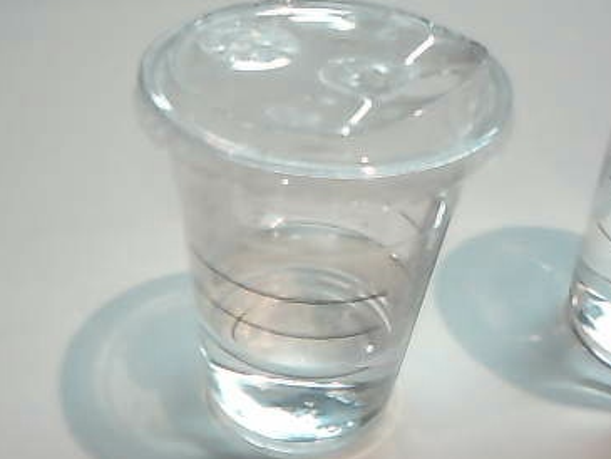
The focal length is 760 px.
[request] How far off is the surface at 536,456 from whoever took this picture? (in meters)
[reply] Estimated at 0.258 meters.
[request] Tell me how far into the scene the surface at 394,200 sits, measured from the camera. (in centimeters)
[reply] That's 17.5 centimeters.
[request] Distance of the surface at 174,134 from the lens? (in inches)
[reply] 6.8 inches, roughly.
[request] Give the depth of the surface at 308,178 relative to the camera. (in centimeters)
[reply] Looks like 16.5 centimeters.
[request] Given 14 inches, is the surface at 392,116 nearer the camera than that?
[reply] Yes.
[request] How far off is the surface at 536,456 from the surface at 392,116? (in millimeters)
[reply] It comes to 138 millimeters.
